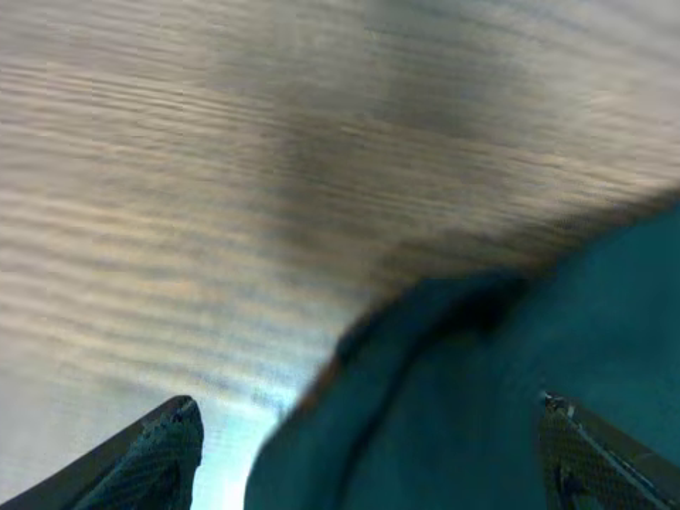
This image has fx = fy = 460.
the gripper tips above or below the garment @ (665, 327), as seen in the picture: Below.
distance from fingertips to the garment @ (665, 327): 7 in.
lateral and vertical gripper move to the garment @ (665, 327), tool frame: Right: 5 in / down: 2 in.
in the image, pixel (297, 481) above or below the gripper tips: Below.
